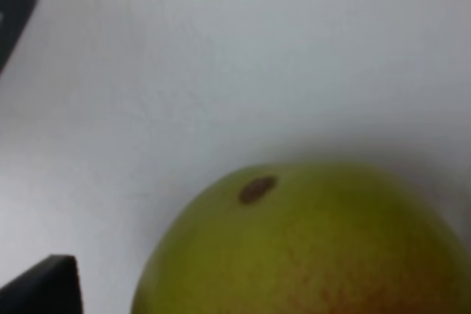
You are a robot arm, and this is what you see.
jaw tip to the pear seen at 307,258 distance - 3.6 centimeters
